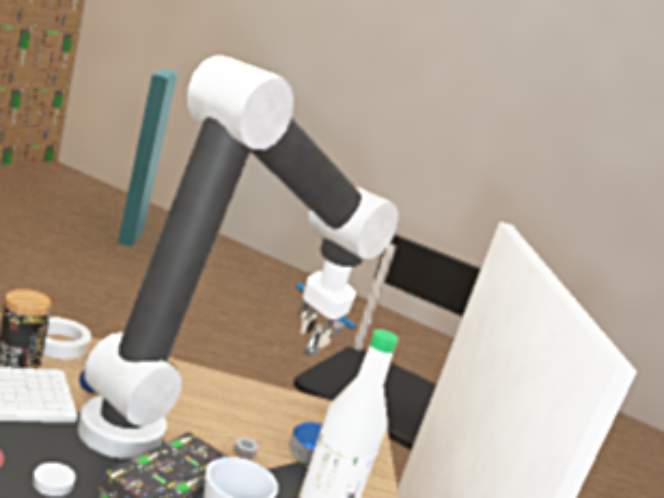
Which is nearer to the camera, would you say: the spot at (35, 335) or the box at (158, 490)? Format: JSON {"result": "box at (158, 490)"}
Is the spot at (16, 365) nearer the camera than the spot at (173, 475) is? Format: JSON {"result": false}
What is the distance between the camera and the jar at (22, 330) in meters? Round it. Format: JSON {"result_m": 1.20}
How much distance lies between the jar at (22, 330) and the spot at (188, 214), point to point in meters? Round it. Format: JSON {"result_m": 0.37}
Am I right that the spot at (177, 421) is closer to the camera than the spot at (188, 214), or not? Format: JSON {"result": false}
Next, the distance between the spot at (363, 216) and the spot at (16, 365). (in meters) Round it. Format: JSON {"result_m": 0.59}
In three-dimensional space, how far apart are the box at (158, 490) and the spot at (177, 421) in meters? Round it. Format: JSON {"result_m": 0.28}
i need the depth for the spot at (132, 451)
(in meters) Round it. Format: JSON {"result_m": 1.09}
